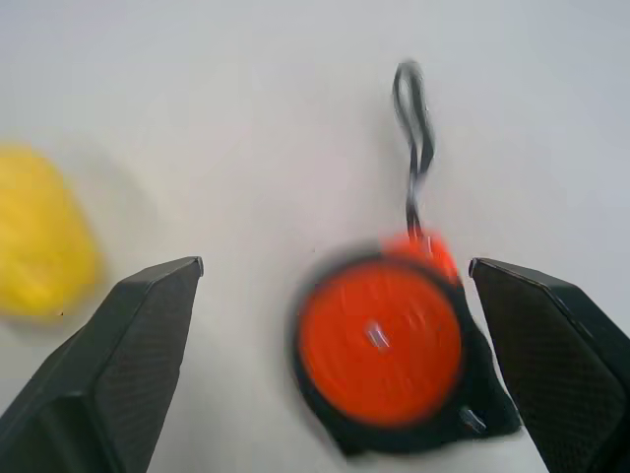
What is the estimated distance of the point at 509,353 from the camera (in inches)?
3.32

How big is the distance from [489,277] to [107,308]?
0.270 ft

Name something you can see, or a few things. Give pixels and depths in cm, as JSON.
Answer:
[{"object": "orange-and-black tape measure", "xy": [384, 355], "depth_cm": 9.7}]

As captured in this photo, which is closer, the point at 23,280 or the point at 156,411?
the point at 156,411

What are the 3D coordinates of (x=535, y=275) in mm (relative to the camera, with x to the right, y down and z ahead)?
(46, 8, 79)

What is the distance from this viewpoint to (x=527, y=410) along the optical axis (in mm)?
78

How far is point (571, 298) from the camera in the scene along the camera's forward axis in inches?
2.73

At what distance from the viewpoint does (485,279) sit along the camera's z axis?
95 mm

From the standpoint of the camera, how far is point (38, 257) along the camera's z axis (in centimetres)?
12.4

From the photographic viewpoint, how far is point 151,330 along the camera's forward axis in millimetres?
70

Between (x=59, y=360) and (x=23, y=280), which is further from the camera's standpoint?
(x=23, y=280)

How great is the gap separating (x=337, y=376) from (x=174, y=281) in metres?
0.047

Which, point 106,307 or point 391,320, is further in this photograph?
point 391,320

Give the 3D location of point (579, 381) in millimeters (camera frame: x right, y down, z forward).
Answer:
(44, 24, 63)

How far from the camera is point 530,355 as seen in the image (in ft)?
0.250

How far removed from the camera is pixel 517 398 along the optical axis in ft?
0.268
